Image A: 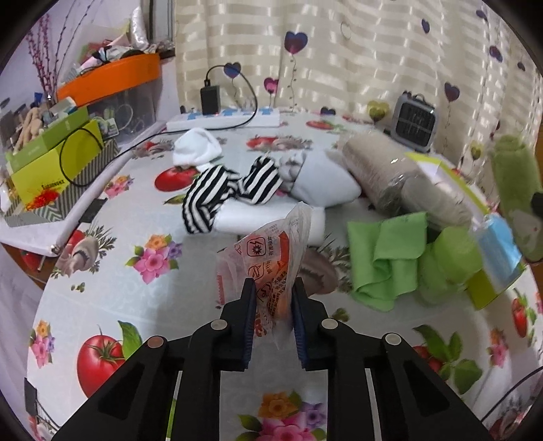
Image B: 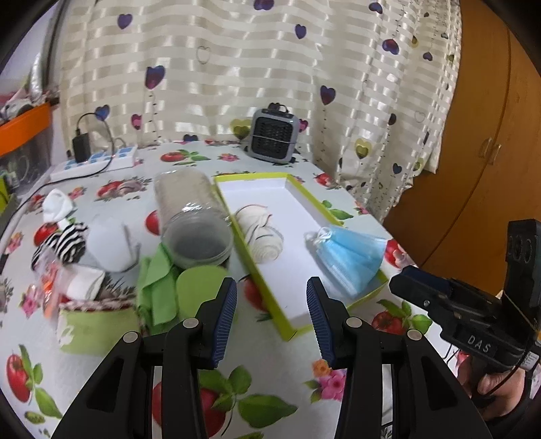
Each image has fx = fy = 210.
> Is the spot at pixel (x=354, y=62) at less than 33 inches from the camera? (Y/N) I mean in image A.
Y.
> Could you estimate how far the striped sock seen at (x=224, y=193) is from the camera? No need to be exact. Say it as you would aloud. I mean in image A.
Eight inches.
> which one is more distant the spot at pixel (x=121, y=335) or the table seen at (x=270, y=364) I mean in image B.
The table seen at (x=270, y=364).
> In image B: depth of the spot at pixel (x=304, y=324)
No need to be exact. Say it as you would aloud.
Eight inches.
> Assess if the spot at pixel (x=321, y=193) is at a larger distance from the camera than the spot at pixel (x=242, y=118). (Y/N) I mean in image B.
N.
